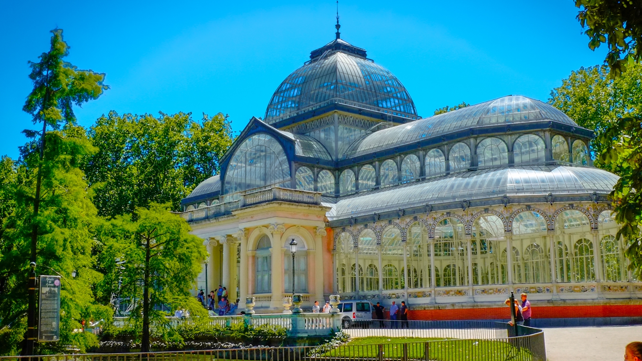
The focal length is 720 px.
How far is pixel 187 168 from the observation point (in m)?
60.9

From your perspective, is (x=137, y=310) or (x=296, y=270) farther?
(x=296, y=270)

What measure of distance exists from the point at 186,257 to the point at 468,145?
18375mm

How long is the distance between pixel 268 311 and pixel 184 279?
10.1 metres

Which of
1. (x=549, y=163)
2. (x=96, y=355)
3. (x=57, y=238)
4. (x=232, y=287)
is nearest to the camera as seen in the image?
(x=96, y=355)

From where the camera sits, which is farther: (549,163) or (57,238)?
(549,163)

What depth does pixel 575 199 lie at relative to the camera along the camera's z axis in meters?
33.4

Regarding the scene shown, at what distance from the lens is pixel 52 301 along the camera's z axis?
14.4m

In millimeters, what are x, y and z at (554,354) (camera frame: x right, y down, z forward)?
(6567, 4905, 20042)

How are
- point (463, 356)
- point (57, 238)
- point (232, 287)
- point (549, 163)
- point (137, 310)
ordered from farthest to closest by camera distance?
1. point (232, 287)
2. point (549, 163)
3. point (137, 310)
4. point (57, 238)
5. point (463, 356)

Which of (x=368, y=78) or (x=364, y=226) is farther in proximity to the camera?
(x=368, y=78)

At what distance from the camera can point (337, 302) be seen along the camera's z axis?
3192cm

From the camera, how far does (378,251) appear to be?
40290 millimetres

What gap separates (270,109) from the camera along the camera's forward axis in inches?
2192

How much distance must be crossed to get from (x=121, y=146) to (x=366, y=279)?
85.7 ft

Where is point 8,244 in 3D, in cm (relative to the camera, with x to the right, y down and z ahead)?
(-1038, 213, 2420)

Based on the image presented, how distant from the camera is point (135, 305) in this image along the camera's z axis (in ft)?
100.0

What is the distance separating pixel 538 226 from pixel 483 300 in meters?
7.22

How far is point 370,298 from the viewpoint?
39.5 m

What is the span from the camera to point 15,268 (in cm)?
2292

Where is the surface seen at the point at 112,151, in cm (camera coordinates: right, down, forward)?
(-1682, -232, 5848)

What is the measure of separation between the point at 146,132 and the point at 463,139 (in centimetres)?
2930

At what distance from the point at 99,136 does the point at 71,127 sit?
3130 centimetres
